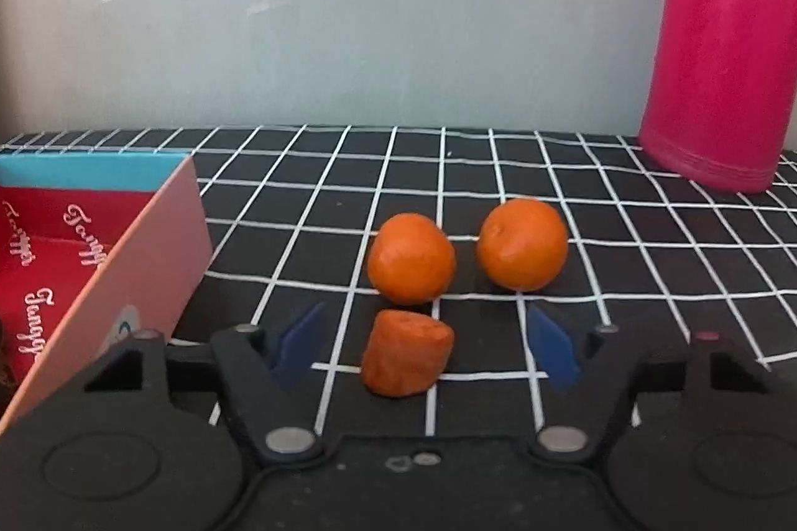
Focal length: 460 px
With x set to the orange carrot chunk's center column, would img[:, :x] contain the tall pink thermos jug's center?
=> No
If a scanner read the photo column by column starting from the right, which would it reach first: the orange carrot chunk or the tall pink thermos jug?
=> The tall pink thermos jug
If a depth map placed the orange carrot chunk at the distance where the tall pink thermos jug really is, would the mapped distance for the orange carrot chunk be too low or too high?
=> Too high
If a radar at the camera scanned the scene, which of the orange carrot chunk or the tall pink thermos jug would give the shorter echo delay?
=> The orange carrot chunk
